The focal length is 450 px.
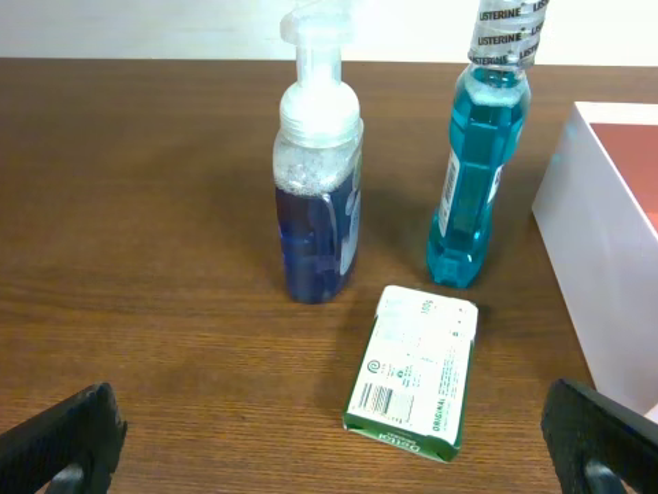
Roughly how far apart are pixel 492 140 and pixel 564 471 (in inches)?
6.82

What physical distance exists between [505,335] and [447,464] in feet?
0.298

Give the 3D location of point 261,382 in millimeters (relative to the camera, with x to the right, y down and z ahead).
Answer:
(-39, 77, 255)

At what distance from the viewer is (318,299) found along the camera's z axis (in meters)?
0.294

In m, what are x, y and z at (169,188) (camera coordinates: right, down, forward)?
(-0.138, -0.050, 0.387)

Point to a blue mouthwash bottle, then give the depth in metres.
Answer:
(480, 163), 0.236 metres

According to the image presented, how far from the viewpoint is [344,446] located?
22.9cm

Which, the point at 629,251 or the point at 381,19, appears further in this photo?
the point at 381,19

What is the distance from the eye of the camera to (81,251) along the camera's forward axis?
0.333 metres

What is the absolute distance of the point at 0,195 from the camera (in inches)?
15.14

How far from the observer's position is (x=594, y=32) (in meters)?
0.538

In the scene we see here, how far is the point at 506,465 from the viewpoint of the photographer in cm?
22.0

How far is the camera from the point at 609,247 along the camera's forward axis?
0.777 feet

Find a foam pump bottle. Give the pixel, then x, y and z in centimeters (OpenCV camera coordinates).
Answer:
(318, 179), at (-0.5, -3.5, 22.9)

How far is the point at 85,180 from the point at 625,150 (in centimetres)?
43.7

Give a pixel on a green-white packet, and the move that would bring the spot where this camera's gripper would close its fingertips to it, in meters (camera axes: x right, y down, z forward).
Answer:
(414, 367), offset (0.044, 0.029, 0.139)

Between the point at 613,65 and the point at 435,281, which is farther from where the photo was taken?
the point at 613,65

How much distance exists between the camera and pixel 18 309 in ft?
0.972

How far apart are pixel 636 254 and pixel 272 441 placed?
8.03 inches

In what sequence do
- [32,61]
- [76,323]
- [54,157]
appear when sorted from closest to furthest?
[76,323], [54,157], [32,61]
